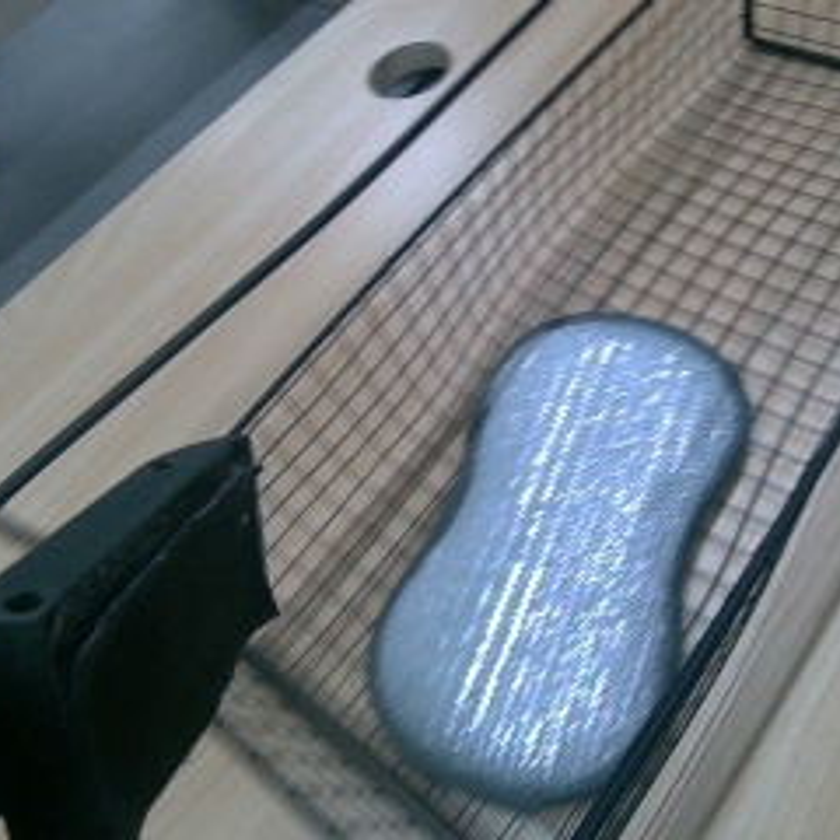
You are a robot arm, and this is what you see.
How wide is the sponge at pixel (x=568, y=540), for grasping purposes?
Approximately 0.083 metres

What is the length of the sponge at pixel (x=568, y=540) at its widest or tallest, whichever is longer?
Approximately 0.169 metres

